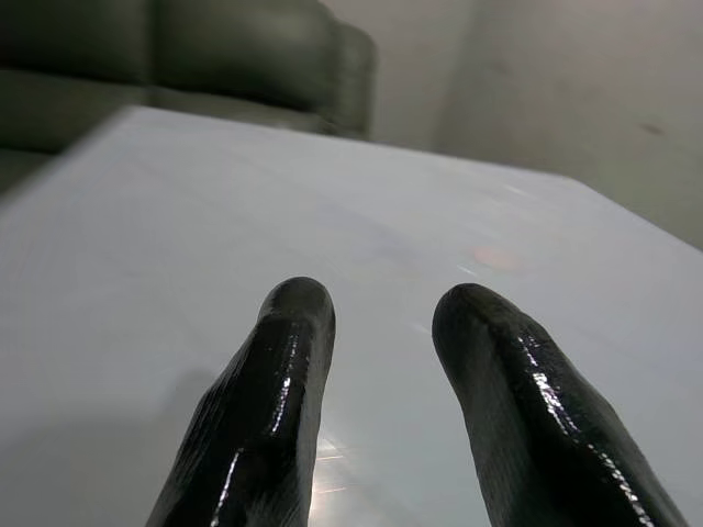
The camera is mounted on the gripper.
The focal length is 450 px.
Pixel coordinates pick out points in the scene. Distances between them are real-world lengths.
distance the point at (104, 286) to the point at (348, 230) - 20.8 cm
distance the point at (354, 461) to the point at (42, 249) - 23.3 cm
distance the point at (510, 395) to the point at (319, 145) - 72.9 cm
camera-to-point at (26, 312) distance - 22.2 cm
the point at (42, 249)/the point at (510, 395) farther from lens - the point at (42, 249)
the point at (104, 286) z-depth - 25.5 cm
